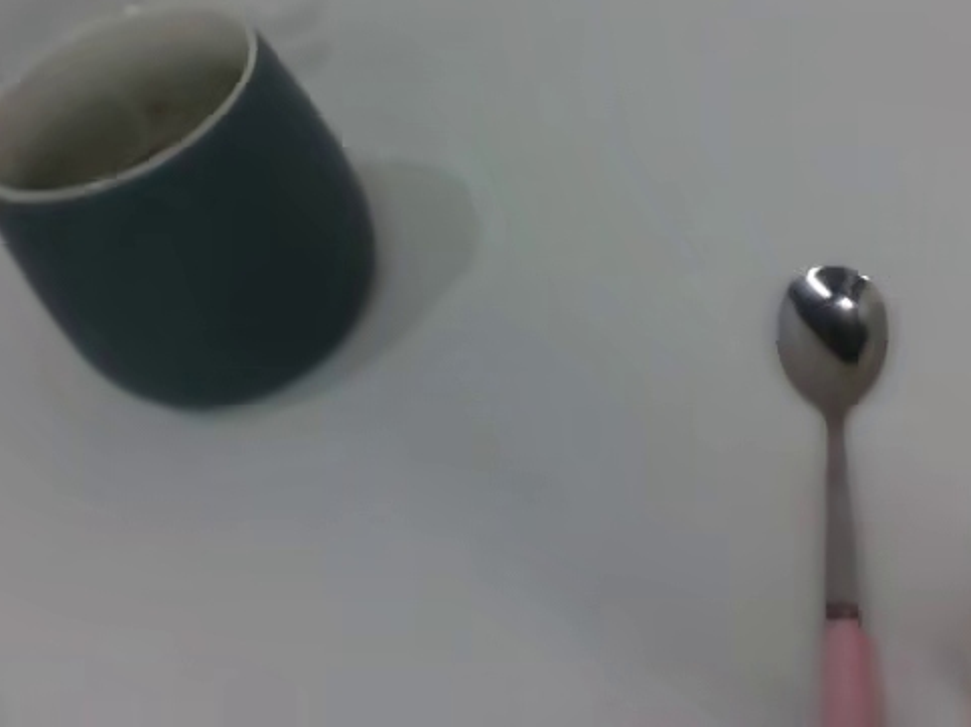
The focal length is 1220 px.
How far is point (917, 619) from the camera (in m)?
0.253
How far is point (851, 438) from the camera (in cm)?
28.5
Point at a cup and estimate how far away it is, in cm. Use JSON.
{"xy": [170, 192], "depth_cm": 29.0}
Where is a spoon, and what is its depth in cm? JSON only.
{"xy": [830, 329], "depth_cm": 28.7}
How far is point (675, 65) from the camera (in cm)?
39.3
